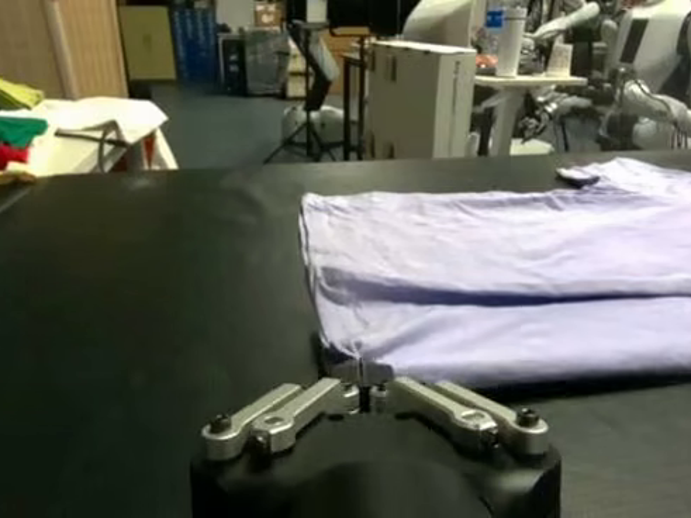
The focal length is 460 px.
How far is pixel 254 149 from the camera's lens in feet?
11.926

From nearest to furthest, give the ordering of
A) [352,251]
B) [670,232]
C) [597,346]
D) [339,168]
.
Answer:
[597,346], [352,251], [670,232], [339,168]

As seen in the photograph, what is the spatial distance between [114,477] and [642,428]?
0.814 feet

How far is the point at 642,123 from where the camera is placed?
1.923 metres

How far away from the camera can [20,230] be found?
0.417 meters

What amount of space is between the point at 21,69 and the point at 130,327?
1.966 meters

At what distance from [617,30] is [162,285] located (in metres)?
2.269

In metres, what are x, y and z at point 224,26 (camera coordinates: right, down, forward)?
(-1.792, -3.438, 6.793)

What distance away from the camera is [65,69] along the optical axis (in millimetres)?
1753

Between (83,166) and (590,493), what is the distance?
26.34 inches

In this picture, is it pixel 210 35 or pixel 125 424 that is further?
pixel 210 35

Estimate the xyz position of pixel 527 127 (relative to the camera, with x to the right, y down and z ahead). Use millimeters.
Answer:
(876, -634, 2233)

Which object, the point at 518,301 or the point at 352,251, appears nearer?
the point at 518,301

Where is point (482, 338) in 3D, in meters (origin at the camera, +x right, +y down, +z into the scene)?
(0.082, 0.048, 0.277)

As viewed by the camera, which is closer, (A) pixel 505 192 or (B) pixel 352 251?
(B) pixel 352 251

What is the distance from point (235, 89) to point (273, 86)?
24.57 inches

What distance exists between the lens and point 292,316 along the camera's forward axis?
1.011ft

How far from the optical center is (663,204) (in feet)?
1.619

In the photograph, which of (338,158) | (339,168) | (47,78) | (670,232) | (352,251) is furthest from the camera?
(338,158)

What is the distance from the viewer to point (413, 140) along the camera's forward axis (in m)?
1.502

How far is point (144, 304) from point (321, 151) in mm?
3337

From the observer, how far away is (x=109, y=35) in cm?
212.2

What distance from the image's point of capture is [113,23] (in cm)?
215.4
